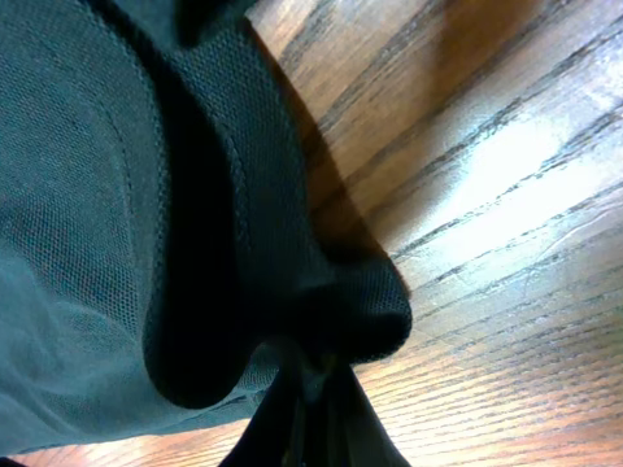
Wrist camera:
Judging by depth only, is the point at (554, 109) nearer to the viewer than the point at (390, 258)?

Yes.

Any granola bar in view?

No.

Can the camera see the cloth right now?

Yes.

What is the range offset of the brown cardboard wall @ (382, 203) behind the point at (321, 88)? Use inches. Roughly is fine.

I'd need a view that shows the brown cardboard wall, and this one doesn't.

